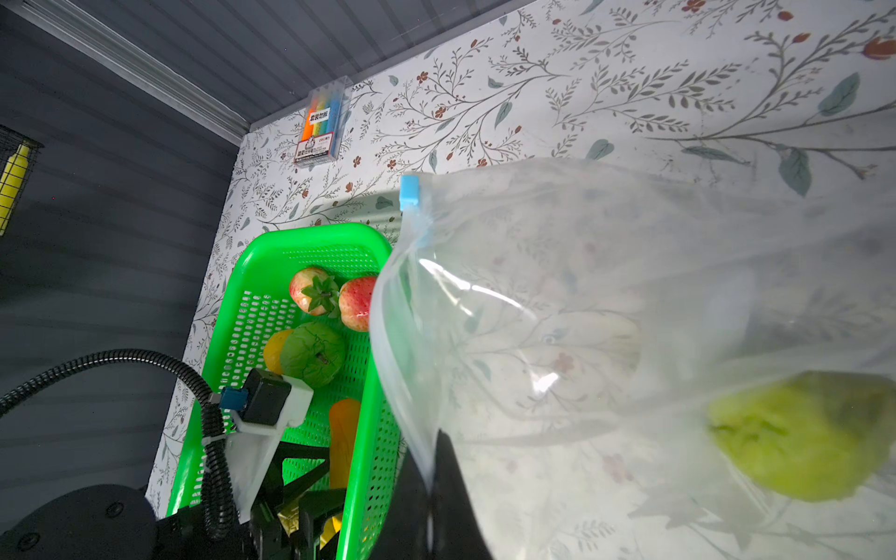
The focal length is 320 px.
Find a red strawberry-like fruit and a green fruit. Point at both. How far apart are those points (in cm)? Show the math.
Red strawberry-like fruit: pixel (356, 294), depth ≈ 34.0 cm
Green fruit: pixel (312, 356), depth ≈ 34.3 cm
Offset across the image ≈ 7.9 cm
Depth offset = 34.3 - 34.0 = 0.3 cm
Distance = √(offset across the image² + depth offset²) = √(7.9² + 0.3²) = 7.9 cm
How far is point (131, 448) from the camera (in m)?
0.585
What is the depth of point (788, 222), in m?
0.210
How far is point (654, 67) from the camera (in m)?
0.285
